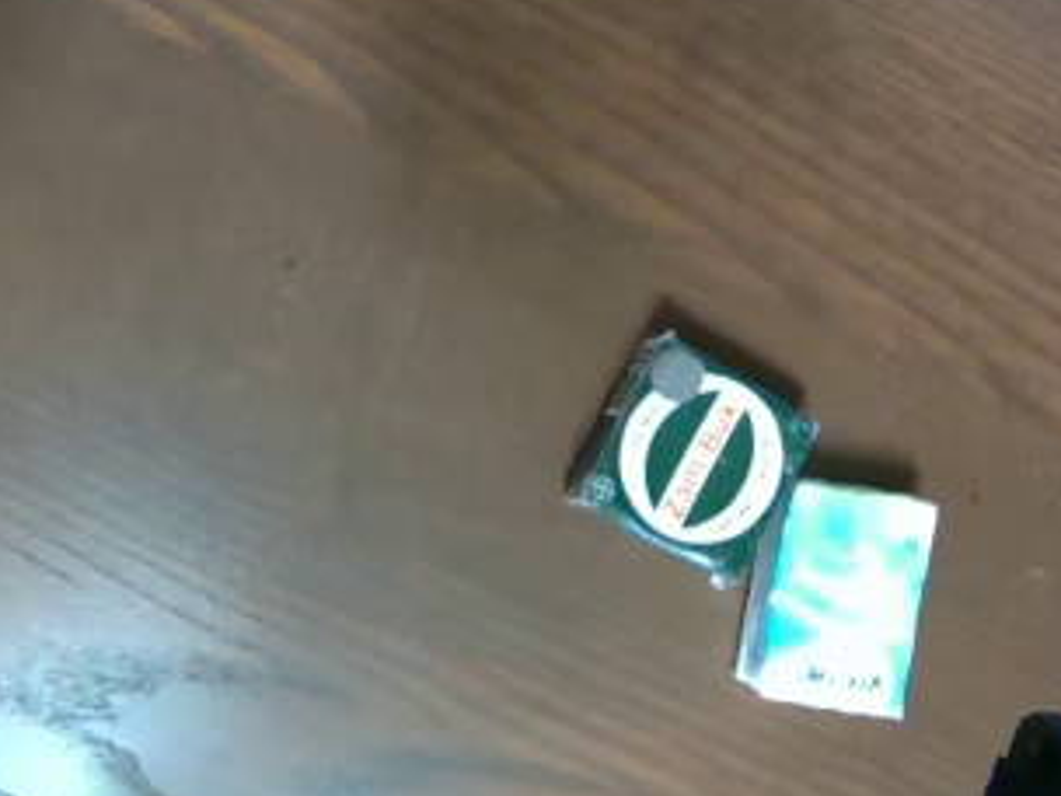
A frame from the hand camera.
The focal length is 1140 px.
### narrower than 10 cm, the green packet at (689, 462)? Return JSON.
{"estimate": true}

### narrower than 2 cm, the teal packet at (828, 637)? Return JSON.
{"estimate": false}

